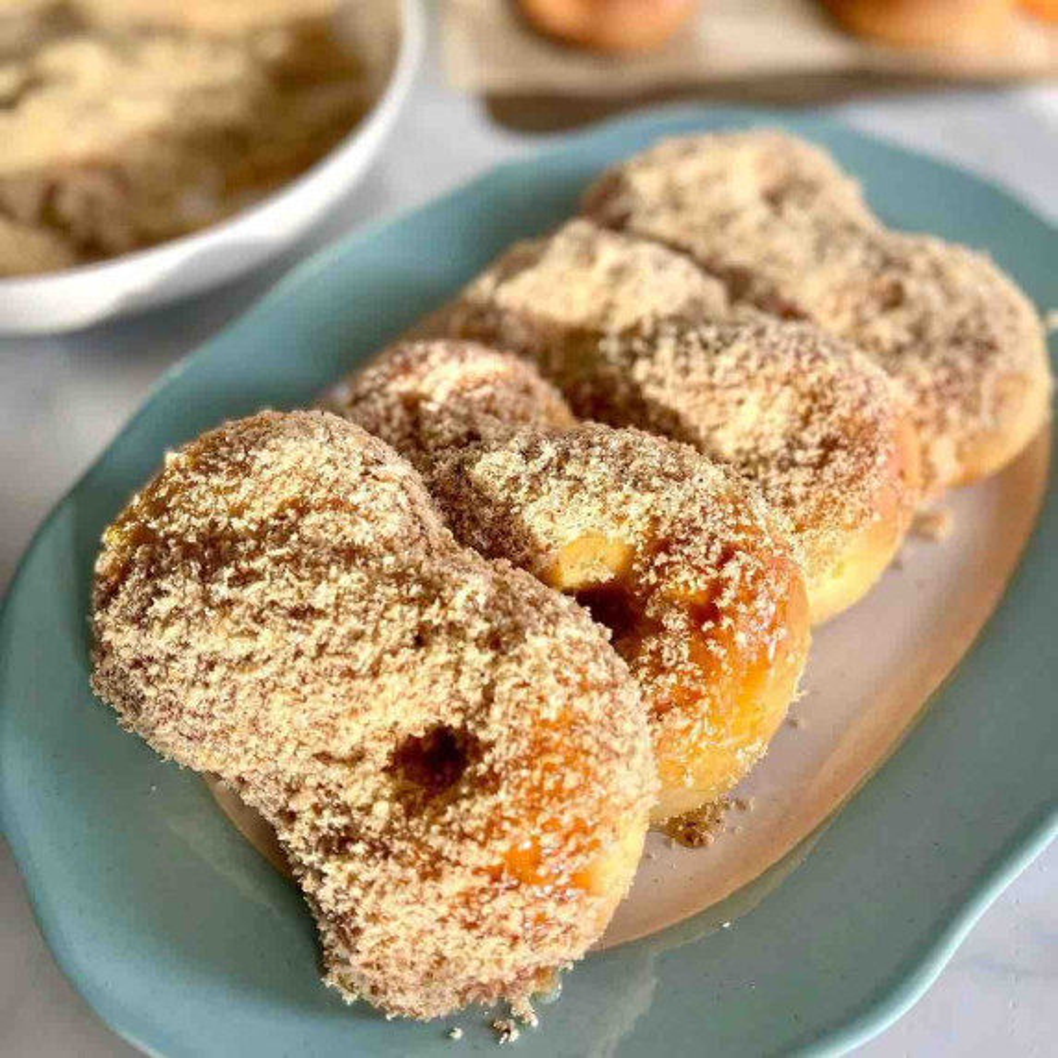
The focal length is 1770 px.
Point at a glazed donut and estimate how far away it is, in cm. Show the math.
Location: (381, 707)
Endpoints: (171, 457), (587, 946)
Apparent size = √((587 − 171)² + (946 − 457)²) = 642 px
Actual size ≈ 11.0 cm
Depth = focal length × actual size / apparent size = 1770 × 11.0 / 642 = 30.3 cm
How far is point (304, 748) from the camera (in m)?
0.307
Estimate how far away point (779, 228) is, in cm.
41.3
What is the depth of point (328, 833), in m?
0.308
